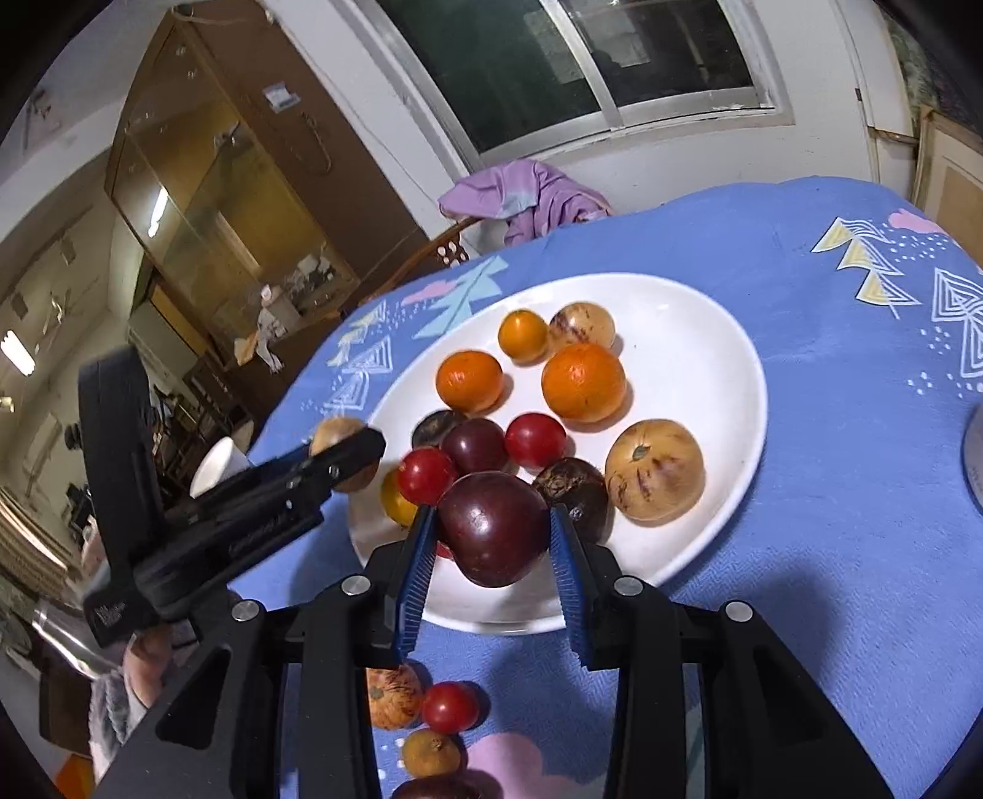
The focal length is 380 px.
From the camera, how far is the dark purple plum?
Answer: approx. 11 cm
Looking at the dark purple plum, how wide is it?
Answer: approx. 4 cm
